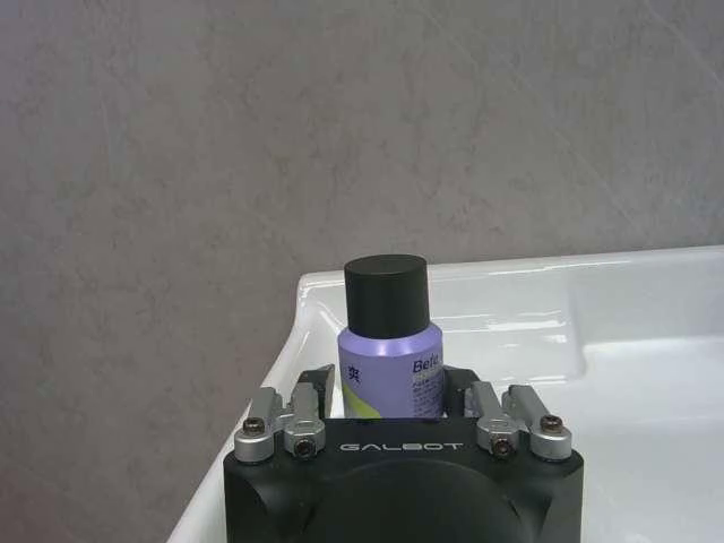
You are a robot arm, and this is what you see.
Prompt: Tell me the distance from the camera to the purple shampoo bottle located at 390,345. No need to be exact.
Response: 7 inches

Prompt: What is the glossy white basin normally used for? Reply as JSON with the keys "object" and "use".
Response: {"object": "white basin", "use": "holding water for washing"}

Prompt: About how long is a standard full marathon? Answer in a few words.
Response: About 42 kilometres

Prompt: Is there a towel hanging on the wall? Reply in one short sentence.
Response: No, the wall has no towel hanging on it.

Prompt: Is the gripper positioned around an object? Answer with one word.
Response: Yes

